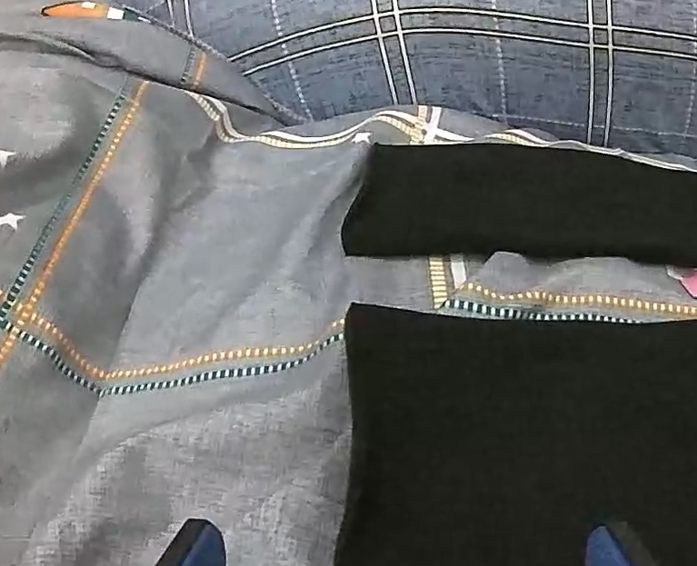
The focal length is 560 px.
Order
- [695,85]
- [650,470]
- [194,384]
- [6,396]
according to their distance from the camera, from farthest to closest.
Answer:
[695,85] → [194,384] → [6,396] → [650,470]

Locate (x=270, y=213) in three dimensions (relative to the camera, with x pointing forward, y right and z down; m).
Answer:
(0.336, -0.047, -0.043)

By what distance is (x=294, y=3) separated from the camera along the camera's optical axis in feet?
1.268

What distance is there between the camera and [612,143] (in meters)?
0.414

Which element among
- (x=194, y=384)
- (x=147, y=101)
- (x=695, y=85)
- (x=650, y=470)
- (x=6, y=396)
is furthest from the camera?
(x=695, y=85)

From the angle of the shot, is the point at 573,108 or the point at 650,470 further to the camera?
the point at 573,108

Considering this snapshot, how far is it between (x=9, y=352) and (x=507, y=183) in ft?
0.910

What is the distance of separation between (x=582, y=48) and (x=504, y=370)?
0.290 metres

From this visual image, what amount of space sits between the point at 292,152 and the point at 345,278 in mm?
146

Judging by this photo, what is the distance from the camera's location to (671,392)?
0.198 m

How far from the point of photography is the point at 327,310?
10.51 inches

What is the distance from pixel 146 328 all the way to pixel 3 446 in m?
0.103

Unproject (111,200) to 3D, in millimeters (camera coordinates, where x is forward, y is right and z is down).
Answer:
(298, -135, -51)

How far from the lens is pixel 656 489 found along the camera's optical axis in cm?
16.9

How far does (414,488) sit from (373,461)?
0.017m

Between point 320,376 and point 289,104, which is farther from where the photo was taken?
point 289,104

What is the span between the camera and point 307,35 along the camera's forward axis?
0.399 metres

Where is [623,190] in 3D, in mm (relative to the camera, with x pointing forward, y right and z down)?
(306, 163, -61)

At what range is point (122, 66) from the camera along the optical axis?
351mm

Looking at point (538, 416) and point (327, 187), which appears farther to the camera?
point (327, 187)

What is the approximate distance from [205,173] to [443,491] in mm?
267

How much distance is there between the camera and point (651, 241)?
0.882 feet

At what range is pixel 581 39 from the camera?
1.205ft
